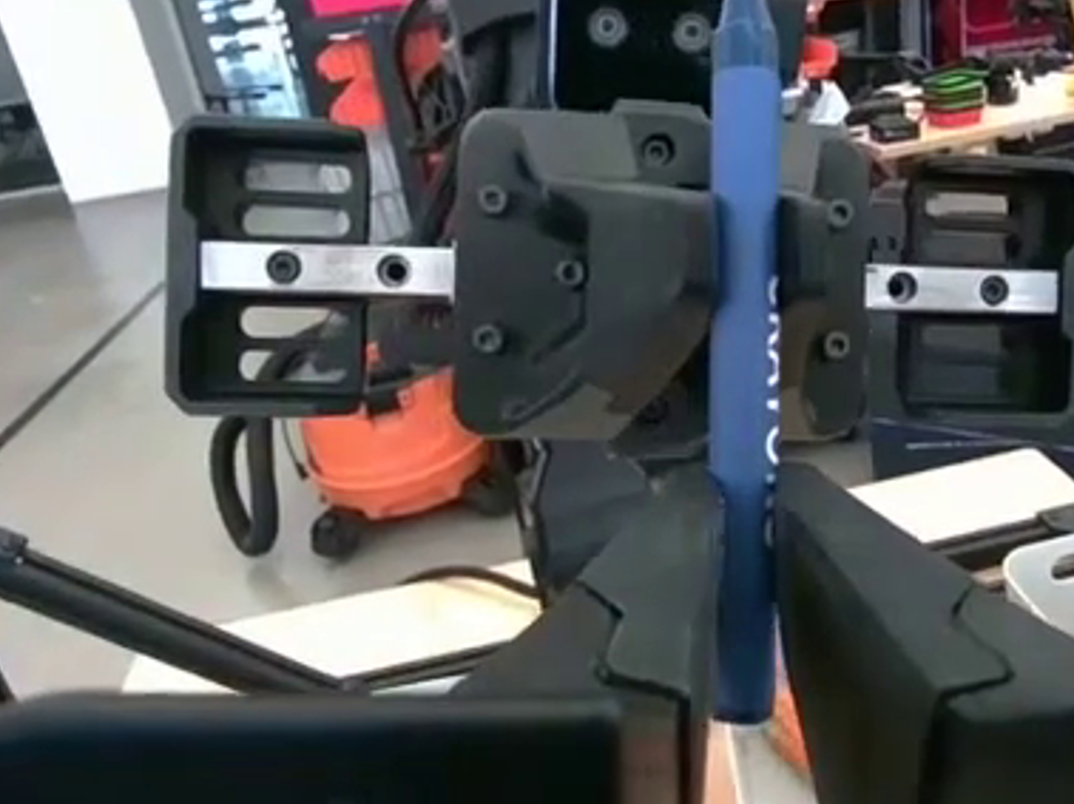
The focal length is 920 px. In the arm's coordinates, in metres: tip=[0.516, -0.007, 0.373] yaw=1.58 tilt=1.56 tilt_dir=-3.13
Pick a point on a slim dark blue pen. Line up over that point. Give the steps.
Slim dark blue pen: pixel (745, 313)
Going straight down, the gripper lands at: (738, 502)
Offset right in the picture: about 0.004 m
Offset up in the picture: about 0.001 m
Picture right, in the arm's axes = (cos(yaw), sin(yaw)) = (cos(1.58), sin(1.58)) = (-0.009, 1.000)
Picture up, in the arm's axes = (-sin(yaw), cos(yaw)) = (-1.000, -0.009)
Move = offset right * picture right + offset up * picture up = 0.004 * (-0.009, 1.000) + 0.001 * (-1.000, -0.009) = (-0.001, 0.004) m
New position = tip + move = (0.516, -0.007) + (-0.001, 0.004) = (0.515, -0.003) m
Distance to move = sqrt((-0.001)^2 + 0.004^2) = 0.004 m
Lined up already (within 0.02 m)? 0.004 < 0.02, so yes
